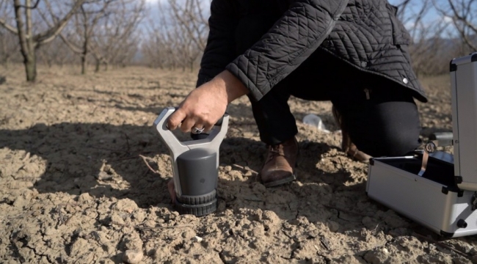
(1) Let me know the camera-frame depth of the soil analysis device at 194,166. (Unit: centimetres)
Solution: That's 92.4 centimetres.
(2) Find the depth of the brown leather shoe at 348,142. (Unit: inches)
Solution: 54.9 inches from the camera.
